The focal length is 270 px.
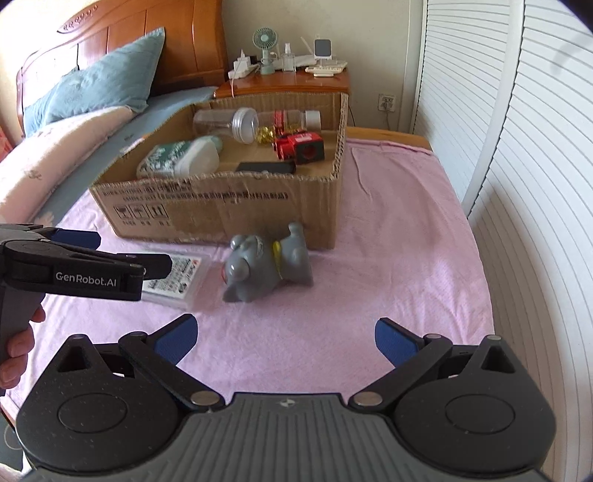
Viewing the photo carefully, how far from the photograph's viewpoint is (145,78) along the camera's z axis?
0.832 m

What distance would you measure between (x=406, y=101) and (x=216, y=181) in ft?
4.132

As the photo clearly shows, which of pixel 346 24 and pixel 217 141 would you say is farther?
pixel 346 24

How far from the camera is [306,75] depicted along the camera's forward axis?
89.2 centimetres

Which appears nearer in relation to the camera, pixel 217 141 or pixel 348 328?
pixel 348 328

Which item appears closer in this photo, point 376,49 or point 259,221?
point 259,221

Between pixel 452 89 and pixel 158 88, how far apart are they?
1.185 meters

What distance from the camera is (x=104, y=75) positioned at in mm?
765

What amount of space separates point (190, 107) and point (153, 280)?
1.014 ft

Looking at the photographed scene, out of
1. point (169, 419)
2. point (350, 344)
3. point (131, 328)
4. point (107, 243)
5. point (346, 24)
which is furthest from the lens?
point (346, 24)

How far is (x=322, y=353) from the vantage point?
0.621ft

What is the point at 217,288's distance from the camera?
0.234 metres

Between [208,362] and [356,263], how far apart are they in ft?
0.488

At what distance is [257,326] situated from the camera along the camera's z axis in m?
0.208

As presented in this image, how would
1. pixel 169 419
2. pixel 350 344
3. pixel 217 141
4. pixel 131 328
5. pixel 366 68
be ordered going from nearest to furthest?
pixel 169 419, pixel 350 344, pixel 131 328, pixel 217 141, pixel 366 68

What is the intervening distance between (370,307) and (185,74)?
1.216 meters

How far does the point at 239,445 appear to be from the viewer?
0.042 meters

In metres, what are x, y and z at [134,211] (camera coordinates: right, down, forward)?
(-0.153, -0.044, 0.246)

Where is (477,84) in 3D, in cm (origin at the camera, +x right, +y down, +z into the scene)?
(49.2, -43.9, 48.4)

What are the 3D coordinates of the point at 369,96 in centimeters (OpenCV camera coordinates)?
(39.0, -74.9, 111.9)

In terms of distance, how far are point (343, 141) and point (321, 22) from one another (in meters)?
1.117

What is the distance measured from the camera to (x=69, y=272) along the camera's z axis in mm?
103

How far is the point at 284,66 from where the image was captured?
94.0 cm
